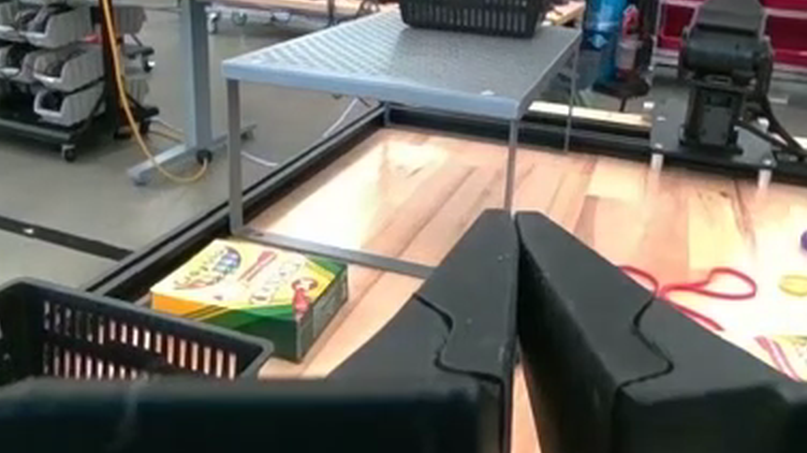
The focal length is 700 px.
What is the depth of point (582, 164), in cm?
73.0
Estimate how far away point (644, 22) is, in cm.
358.1
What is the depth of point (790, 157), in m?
0.721
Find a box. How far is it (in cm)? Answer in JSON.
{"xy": [258, 290], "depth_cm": 41.1}
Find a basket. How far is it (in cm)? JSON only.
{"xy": [39, 331], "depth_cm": 35.4}
